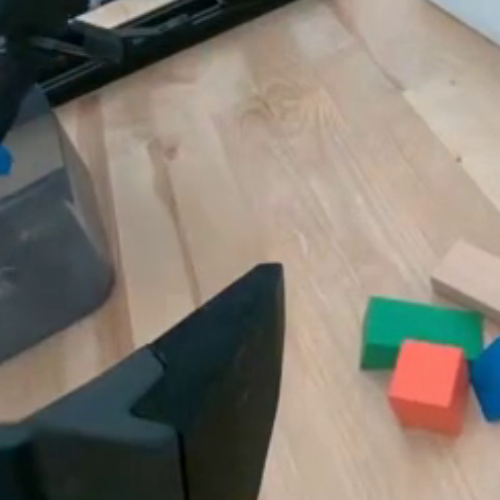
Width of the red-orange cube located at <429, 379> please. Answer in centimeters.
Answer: 3 centimeters.
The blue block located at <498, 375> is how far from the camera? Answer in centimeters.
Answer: 31 centimeters.
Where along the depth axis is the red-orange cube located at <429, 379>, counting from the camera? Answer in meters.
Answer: 0.30 meters.
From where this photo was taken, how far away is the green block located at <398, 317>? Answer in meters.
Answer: 0.34 meters.
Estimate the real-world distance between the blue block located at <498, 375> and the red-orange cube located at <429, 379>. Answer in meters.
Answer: 0.03 meters.
